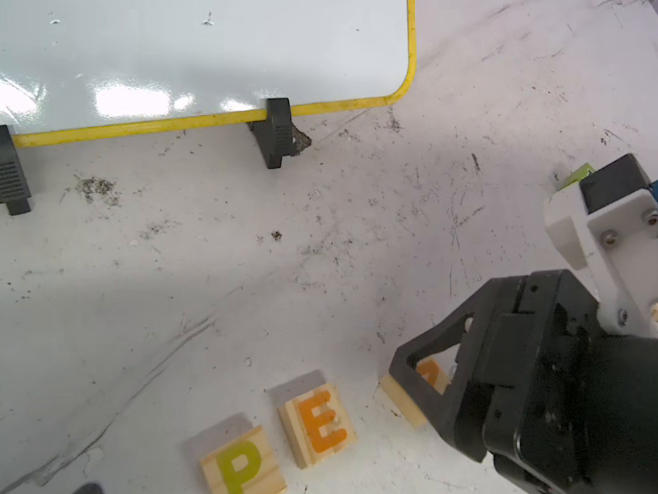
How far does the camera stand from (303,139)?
0.310 meters

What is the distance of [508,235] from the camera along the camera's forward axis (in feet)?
1.109

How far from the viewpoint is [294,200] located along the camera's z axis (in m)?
0.287

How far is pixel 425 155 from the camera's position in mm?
344

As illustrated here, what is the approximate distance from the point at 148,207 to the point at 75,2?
0.096 metres

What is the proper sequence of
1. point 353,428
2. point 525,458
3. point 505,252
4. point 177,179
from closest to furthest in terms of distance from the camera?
point 525,458, point 353,428, point 177,179, point 505,252

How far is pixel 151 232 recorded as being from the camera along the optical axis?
0.810 ft

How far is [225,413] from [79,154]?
0.154 meters

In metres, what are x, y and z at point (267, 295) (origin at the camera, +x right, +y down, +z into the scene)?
(-0.034, 0.026, 0.253)

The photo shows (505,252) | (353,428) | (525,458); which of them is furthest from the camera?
(505,252)

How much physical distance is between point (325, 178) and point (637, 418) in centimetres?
21.4

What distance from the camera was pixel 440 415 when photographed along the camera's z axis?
177 mm

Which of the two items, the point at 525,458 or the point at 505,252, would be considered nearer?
the point at 525,458

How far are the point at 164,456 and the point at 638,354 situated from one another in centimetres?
19.5

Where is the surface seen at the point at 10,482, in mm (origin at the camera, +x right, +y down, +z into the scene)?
(-128, 89, 184)

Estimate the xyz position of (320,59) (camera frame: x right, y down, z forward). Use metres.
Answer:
(-0.005, -0.107, 0.279)

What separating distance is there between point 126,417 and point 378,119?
24.9 cm

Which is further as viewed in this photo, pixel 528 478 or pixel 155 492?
pixel 155 492

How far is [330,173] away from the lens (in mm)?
306

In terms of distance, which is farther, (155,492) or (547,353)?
(155,492)

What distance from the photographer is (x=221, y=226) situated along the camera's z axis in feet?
0.860

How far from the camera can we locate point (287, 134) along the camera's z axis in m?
0.269

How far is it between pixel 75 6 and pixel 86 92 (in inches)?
1.41
